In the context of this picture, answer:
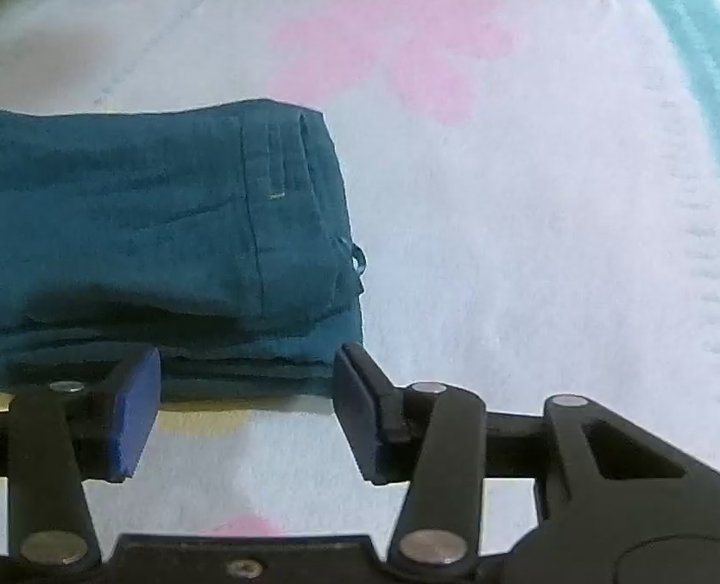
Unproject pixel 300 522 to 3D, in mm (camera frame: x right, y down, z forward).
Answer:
(-23, 101, 271)

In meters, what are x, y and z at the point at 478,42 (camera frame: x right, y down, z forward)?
(0.115, -0.225, 0.565)

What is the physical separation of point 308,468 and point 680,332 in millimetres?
224

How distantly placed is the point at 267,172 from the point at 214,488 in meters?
0.172

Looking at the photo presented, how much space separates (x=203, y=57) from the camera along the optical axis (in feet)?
1.778

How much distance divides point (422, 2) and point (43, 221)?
1.494 feet

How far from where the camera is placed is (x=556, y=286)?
369 millimetres

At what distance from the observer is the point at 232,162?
36.1cm

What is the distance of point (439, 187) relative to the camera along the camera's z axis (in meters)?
0.425

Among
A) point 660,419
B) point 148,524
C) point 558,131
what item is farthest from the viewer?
point 558,131

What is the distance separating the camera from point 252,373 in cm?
30.9

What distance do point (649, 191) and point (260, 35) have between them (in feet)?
1.213

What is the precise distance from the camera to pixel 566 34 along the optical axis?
0.582 metres

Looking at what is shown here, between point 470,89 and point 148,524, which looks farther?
point 470,89

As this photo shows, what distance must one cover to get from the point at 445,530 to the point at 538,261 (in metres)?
0.333

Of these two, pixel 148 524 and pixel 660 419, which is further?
pixel 660 419

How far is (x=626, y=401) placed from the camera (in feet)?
1.046

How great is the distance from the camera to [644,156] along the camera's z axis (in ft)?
1.501

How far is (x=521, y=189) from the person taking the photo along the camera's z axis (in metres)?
0.427

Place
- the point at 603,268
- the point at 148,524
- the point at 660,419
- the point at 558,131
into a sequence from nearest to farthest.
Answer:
the point at 148,524
the point at 660,419
the point at 603,268
the point at 558,131

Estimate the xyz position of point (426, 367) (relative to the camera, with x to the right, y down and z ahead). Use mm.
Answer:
(34, 38, 329)

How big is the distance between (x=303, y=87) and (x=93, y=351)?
0.302 meters
